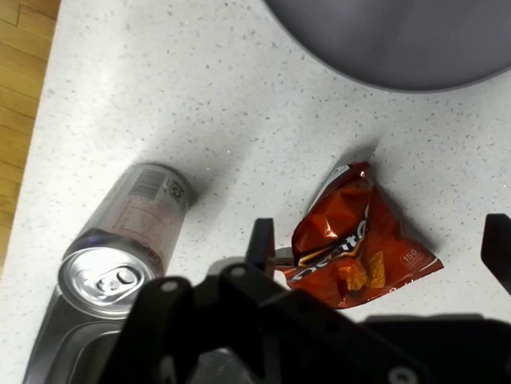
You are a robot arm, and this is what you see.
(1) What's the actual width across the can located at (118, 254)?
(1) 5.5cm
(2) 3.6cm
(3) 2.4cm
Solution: 1
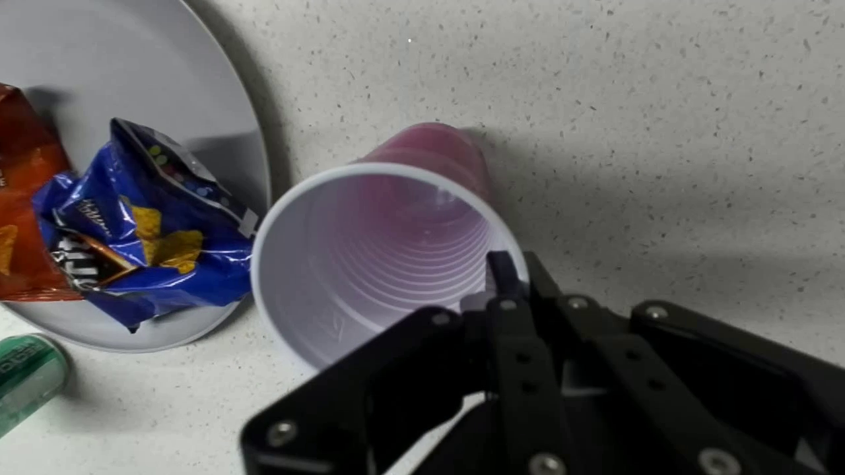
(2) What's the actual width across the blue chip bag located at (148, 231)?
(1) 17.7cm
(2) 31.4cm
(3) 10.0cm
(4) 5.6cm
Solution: 3
